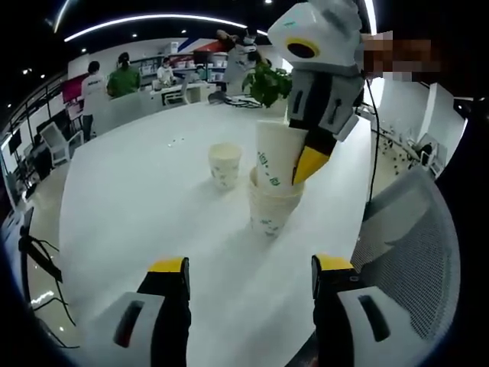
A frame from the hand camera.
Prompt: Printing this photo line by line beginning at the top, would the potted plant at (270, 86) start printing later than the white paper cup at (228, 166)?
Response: No

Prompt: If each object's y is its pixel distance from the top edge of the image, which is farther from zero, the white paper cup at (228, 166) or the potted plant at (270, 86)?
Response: The white paper cup

